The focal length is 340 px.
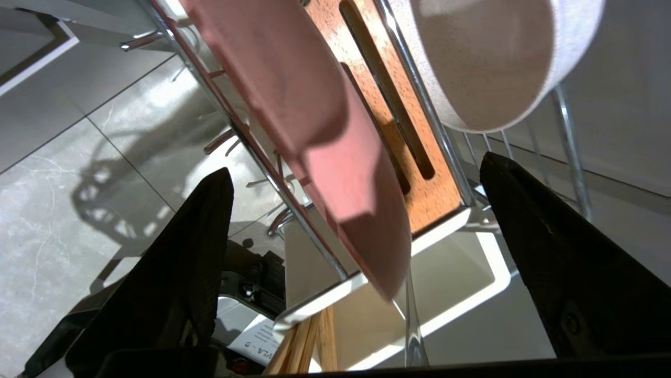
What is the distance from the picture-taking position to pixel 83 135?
2.308 feet

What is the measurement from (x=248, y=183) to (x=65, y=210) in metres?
0.401

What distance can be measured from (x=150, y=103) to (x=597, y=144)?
74.8 centimetres

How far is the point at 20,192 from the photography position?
71.8 centimetres

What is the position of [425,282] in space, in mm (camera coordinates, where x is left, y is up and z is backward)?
(-71, -71, -273)

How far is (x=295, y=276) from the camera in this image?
27.3 cm

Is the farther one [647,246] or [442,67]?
[647,246]

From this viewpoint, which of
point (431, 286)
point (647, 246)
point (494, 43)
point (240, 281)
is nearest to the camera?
point (494, 43)

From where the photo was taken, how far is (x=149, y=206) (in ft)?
2.516

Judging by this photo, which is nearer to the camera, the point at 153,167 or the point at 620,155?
the point at 620,155

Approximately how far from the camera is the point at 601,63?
0.309m

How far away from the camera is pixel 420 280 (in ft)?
0.904

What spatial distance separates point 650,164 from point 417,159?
0.858ft

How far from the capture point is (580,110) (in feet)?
1.183

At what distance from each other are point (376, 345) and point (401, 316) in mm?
29

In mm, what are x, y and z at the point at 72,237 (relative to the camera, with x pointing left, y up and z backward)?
(593, -100, -766)

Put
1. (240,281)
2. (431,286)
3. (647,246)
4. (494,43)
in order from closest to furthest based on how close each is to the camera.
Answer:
1. (494,43)
2. (431,286)
3. (647,246)
4. (240,281)

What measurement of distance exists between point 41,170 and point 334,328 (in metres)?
0.771

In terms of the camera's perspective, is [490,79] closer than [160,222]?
Yes

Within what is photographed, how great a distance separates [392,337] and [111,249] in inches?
30.39

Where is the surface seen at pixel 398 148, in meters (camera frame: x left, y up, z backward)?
(-0.040, 0.029, -0.219)

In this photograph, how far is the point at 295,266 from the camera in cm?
28.1

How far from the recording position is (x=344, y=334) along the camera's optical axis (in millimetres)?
273
